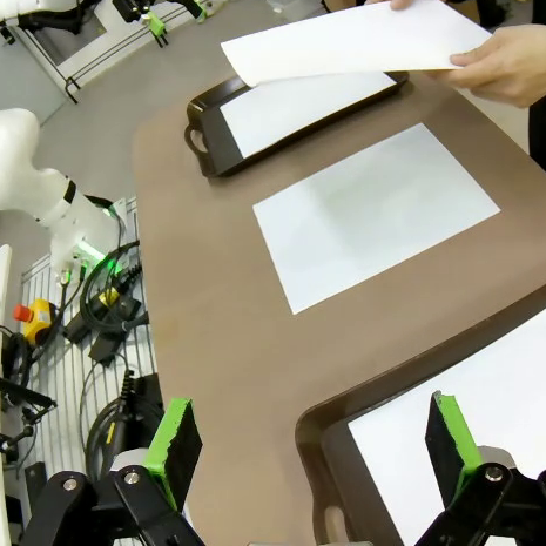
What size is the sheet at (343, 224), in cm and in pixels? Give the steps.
Real span ≈ 29.1 cm
Edges: (272, 260), (460, 166)
Span in pixels = √((460 - 272)² + (260 - 166)²) = 210 px
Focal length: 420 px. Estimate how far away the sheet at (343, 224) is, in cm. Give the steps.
Depth = focal length · real span / span in pixels = 420 · 29.1 / 210 = 58.2 cm
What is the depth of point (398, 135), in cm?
61.8
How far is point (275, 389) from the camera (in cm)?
47.6
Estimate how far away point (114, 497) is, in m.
0.086
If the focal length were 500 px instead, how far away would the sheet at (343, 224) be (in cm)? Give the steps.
Depth = focal length · real span / span in pixels = 500 · 29.1 / 210 = 69.3 cm
